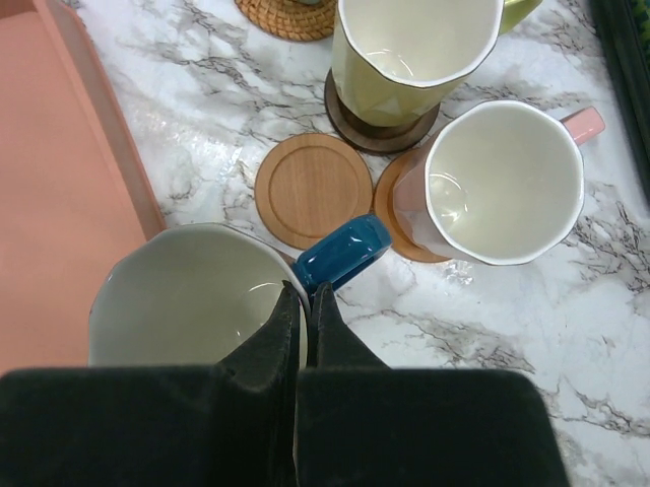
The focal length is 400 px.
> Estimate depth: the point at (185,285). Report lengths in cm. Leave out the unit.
16
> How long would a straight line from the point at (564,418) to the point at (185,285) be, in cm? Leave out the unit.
33
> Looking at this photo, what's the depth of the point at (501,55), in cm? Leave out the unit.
32
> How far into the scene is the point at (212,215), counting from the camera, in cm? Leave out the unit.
31
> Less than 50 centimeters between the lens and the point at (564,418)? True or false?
true
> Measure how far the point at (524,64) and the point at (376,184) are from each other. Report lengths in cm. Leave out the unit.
15
